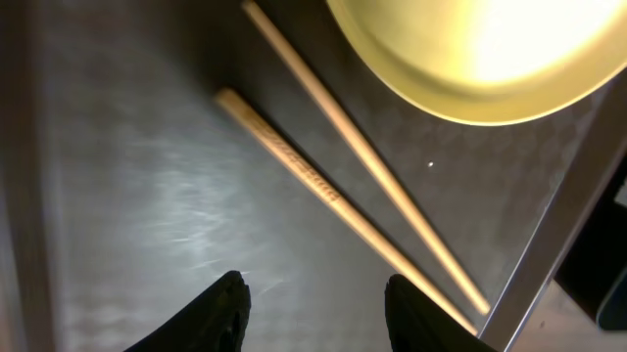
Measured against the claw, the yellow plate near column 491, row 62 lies right.
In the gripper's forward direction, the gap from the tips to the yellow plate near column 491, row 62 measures 8.8 centimeters.
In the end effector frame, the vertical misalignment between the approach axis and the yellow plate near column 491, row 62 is 5.5 centimeters up.
